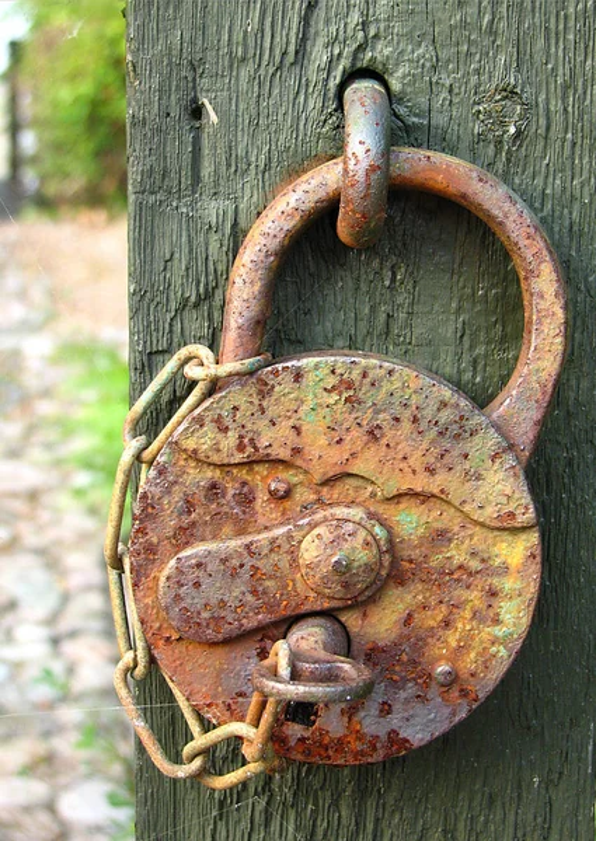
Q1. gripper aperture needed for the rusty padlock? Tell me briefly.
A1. I'd put it at 6.3 cm.

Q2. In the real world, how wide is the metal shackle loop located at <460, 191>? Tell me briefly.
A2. Close to 5.2 cm.

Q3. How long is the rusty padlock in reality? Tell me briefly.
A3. close to 10.0 cm

